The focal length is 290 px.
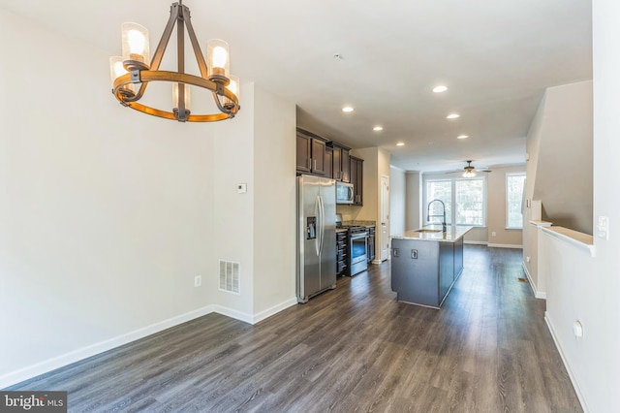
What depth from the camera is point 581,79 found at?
3.14m

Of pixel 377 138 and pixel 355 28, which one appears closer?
pixel 355 28

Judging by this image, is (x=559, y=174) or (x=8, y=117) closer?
(x=8, y=117)

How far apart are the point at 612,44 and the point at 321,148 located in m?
3.81

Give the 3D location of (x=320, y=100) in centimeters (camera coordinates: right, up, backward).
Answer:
(13, 141, -380)

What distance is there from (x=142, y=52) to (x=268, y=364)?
7.93ft

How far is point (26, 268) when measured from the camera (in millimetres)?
2234

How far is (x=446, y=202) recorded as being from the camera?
1064 centimetres

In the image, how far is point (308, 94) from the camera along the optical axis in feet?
11.9

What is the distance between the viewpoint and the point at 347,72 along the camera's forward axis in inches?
118

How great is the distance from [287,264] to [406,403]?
220cm

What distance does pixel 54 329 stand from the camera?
238 centimetres

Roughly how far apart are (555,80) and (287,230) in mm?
3532

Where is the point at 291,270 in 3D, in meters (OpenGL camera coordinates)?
(-0.26, -0.87, -3.93)

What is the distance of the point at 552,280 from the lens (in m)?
3.06

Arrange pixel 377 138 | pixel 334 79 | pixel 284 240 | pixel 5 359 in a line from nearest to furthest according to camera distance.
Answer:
1. pixel 5 359
2. pixel 334 79
3. pixel 284 240
4. pixel 377 138

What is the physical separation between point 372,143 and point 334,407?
17.6 feet

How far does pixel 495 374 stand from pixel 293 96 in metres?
3.54

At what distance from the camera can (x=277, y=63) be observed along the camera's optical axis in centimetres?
286

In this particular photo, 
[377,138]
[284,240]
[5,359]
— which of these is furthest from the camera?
[377,138]

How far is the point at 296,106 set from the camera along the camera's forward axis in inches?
160

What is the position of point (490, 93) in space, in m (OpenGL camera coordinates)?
(2.22, 1.39, -3.53)
